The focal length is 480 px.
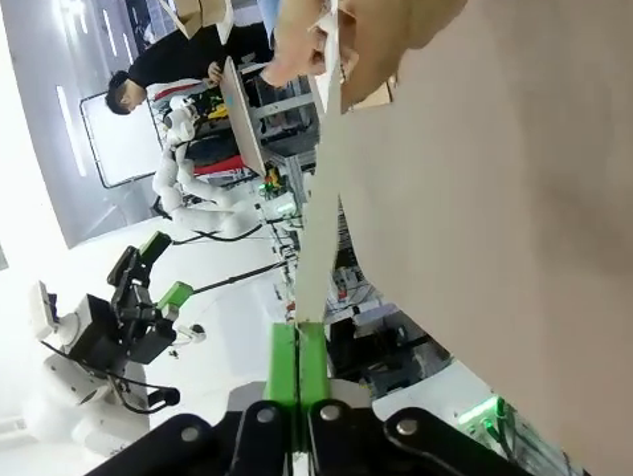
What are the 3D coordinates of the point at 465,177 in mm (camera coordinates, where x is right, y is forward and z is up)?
(131, 408, 53)

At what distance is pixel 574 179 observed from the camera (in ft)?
0.892

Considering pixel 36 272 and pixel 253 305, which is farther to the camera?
pixel 36 272

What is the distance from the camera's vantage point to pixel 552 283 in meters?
0.327

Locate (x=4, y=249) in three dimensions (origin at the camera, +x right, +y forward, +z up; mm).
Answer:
(-2463, 3255, -116)

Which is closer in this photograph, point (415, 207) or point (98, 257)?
point (415, 207)

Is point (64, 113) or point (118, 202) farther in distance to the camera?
point (118, 202)

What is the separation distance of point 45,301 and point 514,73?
1.676 ft

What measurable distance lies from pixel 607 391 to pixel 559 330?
6.3 centimetres

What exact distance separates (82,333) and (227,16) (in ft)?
4.559

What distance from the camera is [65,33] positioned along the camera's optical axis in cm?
404.6

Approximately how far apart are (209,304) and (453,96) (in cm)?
282.2

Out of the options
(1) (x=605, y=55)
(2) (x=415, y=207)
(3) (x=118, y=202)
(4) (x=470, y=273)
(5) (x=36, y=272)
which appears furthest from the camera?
(3) (x=118, y=202)

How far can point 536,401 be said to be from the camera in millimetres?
392

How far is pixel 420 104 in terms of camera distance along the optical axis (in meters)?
0.443

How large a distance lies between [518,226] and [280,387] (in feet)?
0.974

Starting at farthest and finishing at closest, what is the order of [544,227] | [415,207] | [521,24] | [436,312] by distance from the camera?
[436,312] > [415,207] > [544,227] > [521,24]

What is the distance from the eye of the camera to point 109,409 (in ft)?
1.767

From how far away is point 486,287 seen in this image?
17.06 inches

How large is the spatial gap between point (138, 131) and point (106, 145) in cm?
31.1

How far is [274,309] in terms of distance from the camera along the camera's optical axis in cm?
307.7

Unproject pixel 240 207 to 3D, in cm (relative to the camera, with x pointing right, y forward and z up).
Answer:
(-42.8, 268.5, 17.0)

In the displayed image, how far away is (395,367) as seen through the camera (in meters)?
3.853
